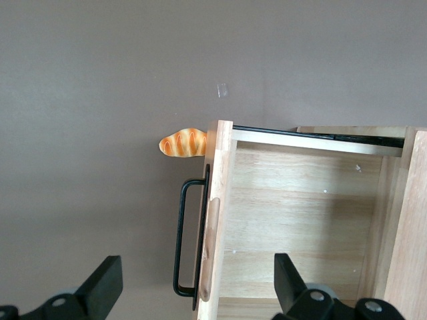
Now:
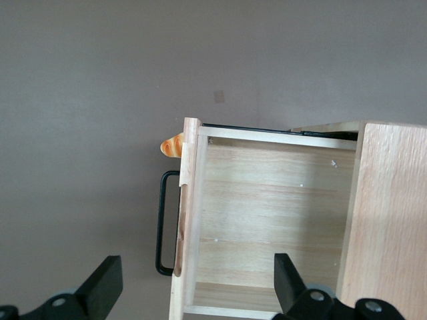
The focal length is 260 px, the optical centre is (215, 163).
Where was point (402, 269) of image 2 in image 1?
out of view
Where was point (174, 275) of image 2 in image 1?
[201, 299]
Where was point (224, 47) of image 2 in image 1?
[230, 35]
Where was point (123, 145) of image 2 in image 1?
[115, 142]
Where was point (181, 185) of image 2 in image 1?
[212, 199]
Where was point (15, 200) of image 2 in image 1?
out of view
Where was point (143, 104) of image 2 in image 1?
[138, 96]
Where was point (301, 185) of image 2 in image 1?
[325, 191]
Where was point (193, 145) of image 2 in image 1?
[228, 152]
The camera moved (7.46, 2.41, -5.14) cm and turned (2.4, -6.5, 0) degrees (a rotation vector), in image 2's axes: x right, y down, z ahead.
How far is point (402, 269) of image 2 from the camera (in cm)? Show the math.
Match in image 1: out of view, so can't triangulate
Depth by eye ≈ 33.7 cm
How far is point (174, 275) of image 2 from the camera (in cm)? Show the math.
Match in image 1: (201, 299)
Lens distortion: small
With the camera's turn undone = (201, 299) rotated by (-2.4, 6.5, 0) degrees = (231, 313)
Parallax in x = 231 − 174 = 57 px
Pixels from centre = 231 − 215 = 16 px
Depth = (focal length × move right − pixels from centre × move ahead) / parallax = (260 × 7.46 − 16 × (-5.14)) / 57 = (1939.6 − (-82.24)) / 57 = 2021.84 / 57 = 35.5 cm
